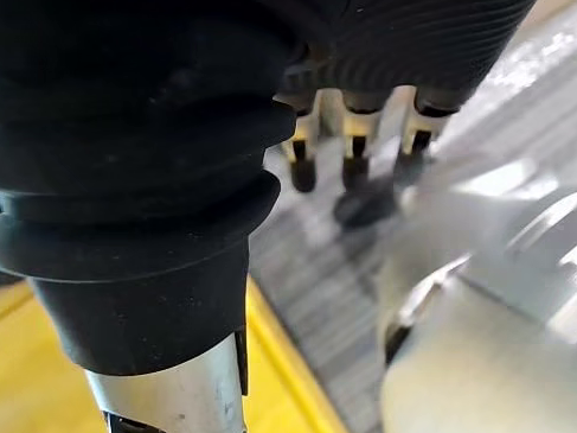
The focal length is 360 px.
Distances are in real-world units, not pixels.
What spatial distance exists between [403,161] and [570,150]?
0.522 metres

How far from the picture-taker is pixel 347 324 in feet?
1.912

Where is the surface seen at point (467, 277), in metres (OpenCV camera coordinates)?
(0.071, 0.024, 0.138)

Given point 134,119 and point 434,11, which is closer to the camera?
point 134,119

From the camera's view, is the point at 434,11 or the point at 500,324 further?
the point at 500,324

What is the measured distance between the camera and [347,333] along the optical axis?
0.582m

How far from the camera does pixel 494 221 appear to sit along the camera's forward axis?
152 mm

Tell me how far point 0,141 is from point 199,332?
40 millimetres

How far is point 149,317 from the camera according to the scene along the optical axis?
0.195 ft

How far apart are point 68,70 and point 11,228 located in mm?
25

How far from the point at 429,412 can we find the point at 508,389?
0.025 metres

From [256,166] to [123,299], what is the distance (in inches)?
1.23

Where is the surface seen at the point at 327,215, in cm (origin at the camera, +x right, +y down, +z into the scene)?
(6.6, -0.2, 59.3)

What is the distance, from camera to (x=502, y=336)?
0.113m

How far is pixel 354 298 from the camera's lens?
1.911ft

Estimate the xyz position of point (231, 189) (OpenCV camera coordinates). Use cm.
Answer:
(-1.0, -0.5, 6.2)

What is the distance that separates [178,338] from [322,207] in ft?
1.766

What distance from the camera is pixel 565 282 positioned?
0.386ft

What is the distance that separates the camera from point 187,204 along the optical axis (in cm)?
5.7

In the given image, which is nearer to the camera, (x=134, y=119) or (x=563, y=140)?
(x=134, y=119)

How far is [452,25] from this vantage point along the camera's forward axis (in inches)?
2.95

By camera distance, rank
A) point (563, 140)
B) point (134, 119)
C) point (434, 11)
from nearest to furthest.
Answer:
1. point (134, 119)
2. point (434, 11)
3. point (563, 140)

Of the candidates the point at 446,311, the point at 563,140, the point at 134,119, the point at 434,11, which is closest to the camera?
the point at 134,119
